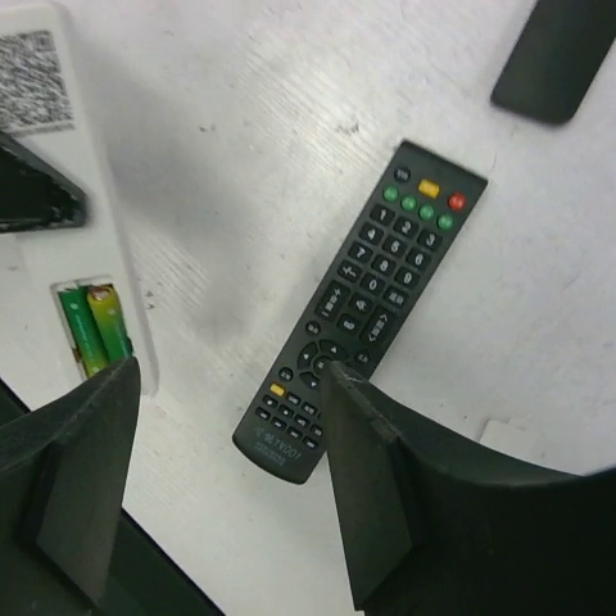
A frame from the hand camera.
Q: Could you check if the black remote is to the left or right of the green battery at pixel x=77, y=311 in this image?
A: right
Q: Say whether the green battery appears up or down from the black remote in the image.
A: down
